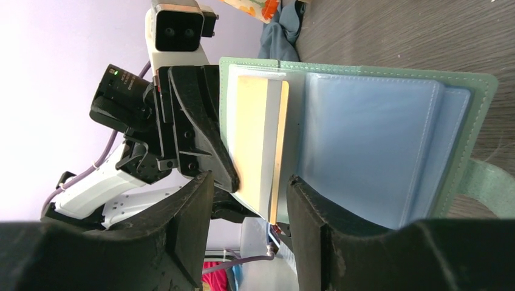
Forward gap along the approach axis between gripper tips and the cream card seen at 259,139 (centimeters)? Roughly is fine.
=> 2 cm
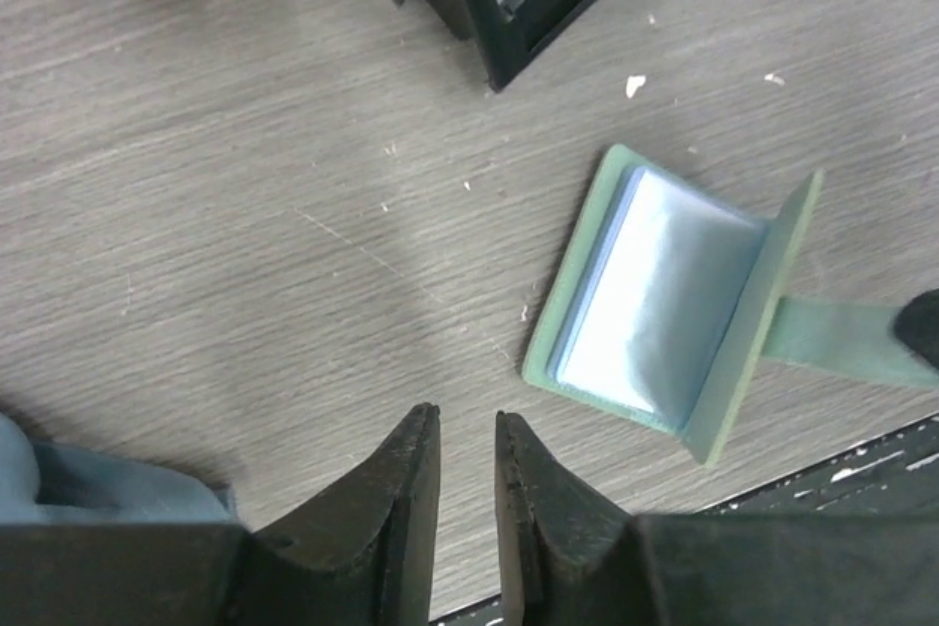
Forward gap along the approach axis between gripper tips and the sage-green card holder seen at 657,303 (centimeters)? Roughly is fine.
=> 11 cm
